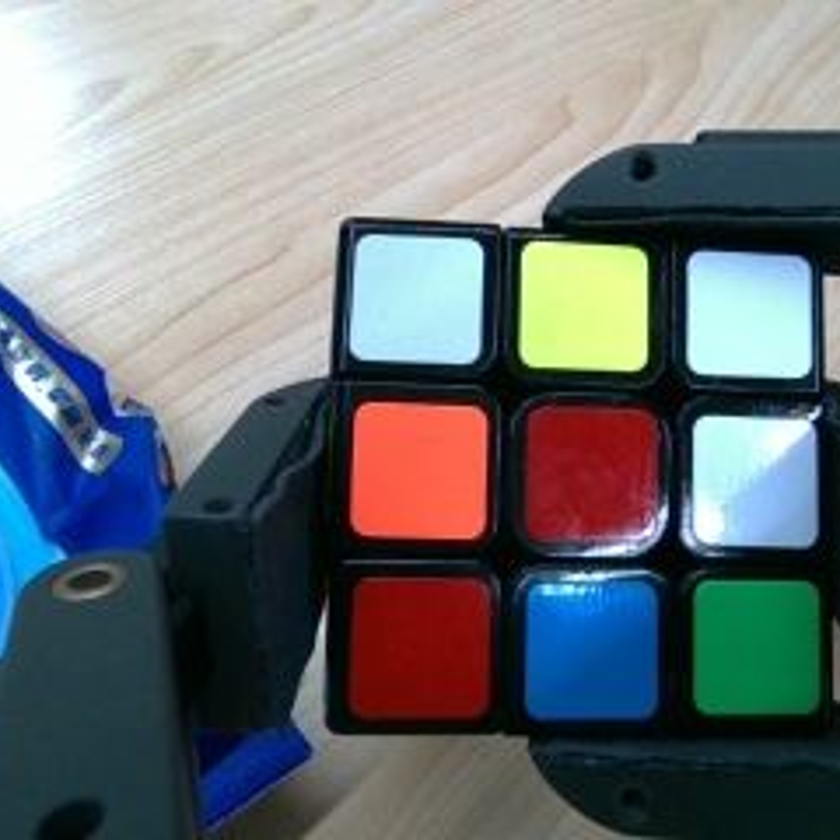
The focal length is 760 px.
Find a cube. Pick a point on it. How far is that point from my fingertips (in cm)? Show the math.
Where the fingertips would meet: at (553, 433), depth ≈ 11.2 cm
Cube: at (582, 474), depth ≈ 8.8 cm
Forward = object depth - fingertip depth = 8.8 - 11.2 = -2.4 cm
Right of the fingertips ≈ 0.1 cm
Down from the fingertips ≈ 0.4 cm
Straight-line distance = √(forward² + right² + down²) = √((-2.4)² + 0.1² + 0.4²) = 2.4 cm
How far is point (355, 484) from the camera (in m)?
0.087
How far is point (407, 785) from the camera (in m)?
0.166
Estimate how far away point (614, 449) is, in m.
0.088
